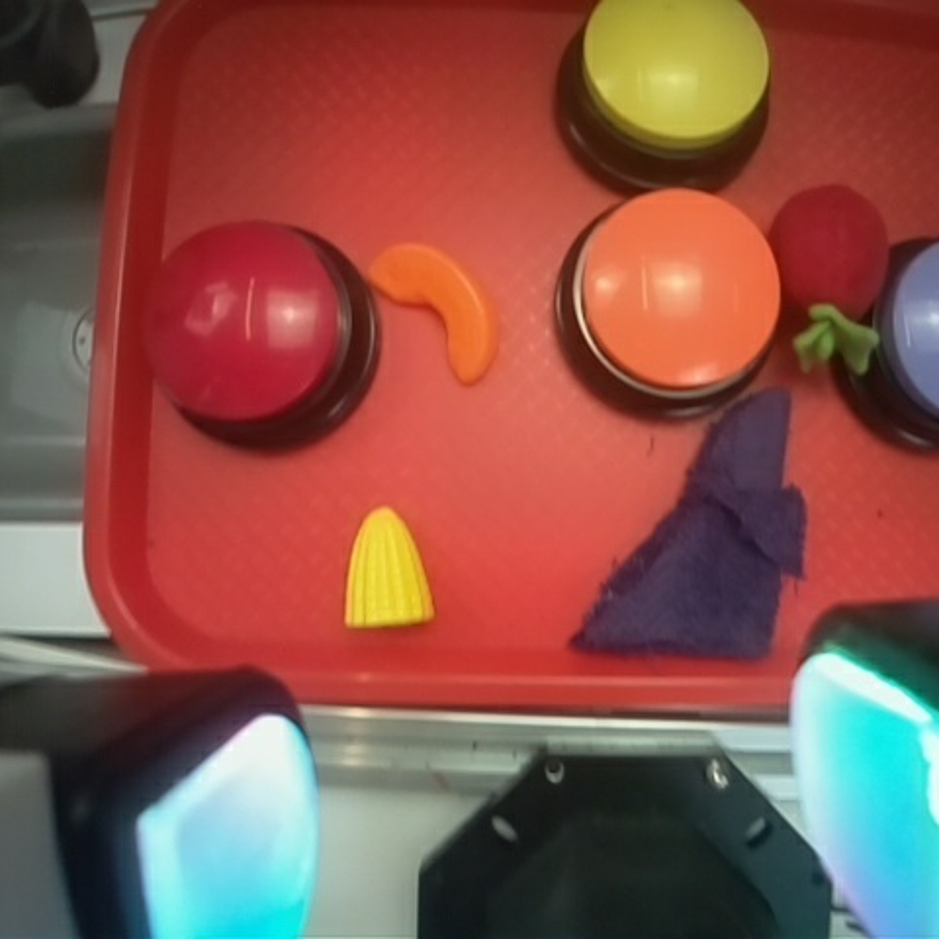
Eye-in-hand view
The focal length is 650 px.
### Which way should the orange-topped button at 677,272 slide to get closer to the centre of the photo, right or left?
Left

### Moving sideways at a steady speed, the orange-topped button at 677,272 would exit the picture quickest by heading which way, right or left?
Right

